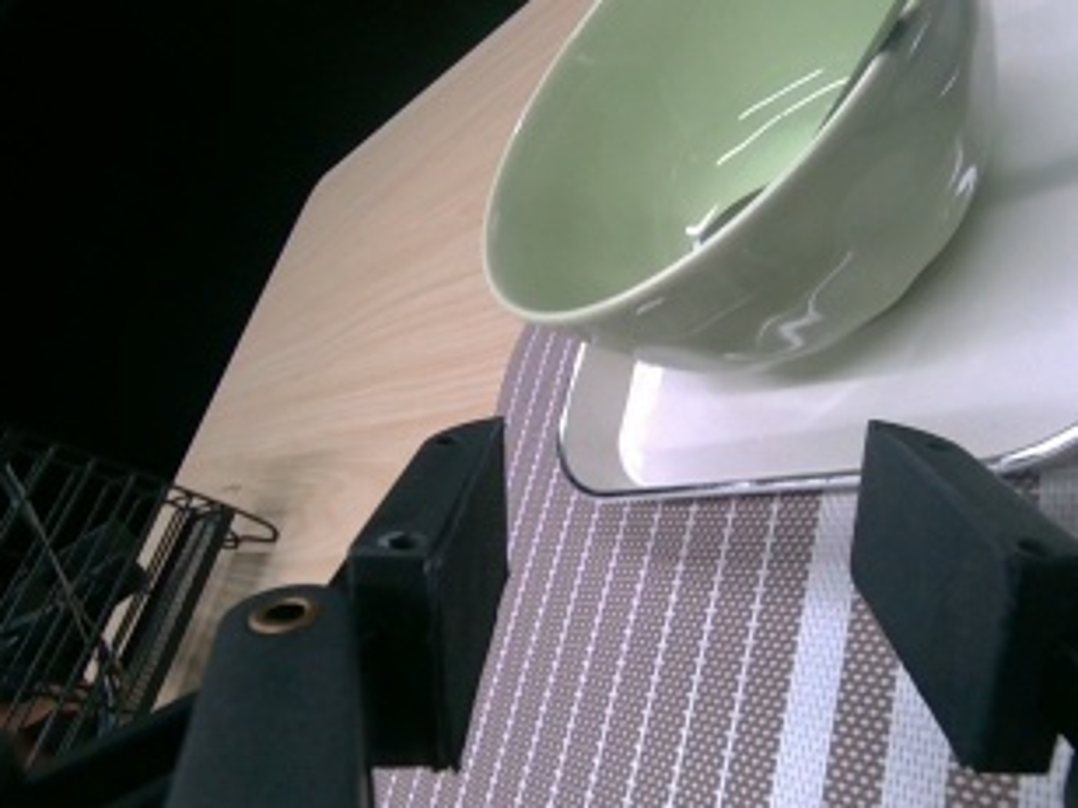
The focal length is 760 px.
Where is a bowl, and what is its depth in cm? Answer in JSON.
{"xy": [747, 159], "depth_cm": 21.3}
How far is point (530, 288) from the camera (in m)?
0.181
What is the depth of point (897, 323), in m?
0.172
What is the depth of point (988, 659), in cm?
7.2
